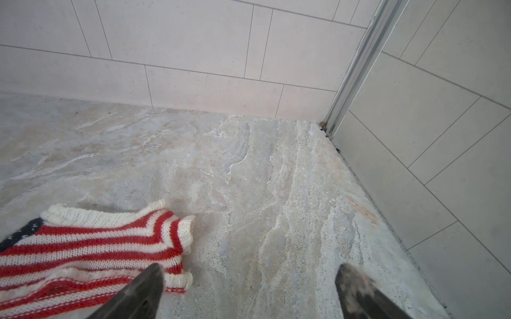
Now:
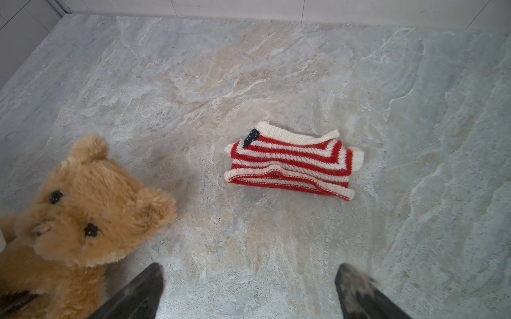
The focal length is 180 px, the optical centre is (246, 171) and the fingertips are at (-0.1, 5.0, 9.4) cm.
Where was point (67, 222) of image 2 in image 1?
out of view
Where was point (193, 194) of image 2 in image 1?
out of view
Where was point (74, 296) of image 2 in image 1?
out of view
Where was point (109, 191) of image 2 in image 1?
out of view
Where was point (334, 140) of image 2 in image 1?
[159, 212]
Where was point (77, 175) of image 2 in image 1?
out of view
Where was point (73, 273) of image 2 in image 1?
out of view
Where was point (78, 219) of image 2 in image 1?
out of view
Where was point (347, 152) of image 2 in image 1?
[172, 224]
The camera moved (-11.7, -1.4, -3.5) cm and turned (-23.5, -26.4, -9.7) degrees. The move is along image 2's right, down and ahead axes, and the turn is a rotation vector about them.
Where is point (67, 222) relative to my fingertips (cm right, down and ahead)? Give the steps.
Same point in image 1: out of view, so can't triangulate
Depth by eye ≈ 19.9 cm
Right of the camera ≈ -19.8 cm
Down from the camera ≈ 5.2 cm
Offset = (right, down, depth) - fingertips = (-19.8, 5.2, 19.9) - (-0.1, 5.0, 9.4) = (-19.7, 0.2, 10.5) cm
Between the fingers? no
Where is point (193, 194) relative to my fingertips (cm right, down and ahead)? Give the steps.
Same point in image 1: out of view, so can't triangulate
Depth by eye ≈ 28.7 cm
Right of the camera ≈ -8.3 cm
Down from the camera ≈ 3.4 cm
Offset = (right, down, depth) - fingertips = (-8.3, 3.4, 28.7) - (-0.1, 5.0, 9.4) = (-8.2, -1.6, 19.3) cm
Between the fingers? no
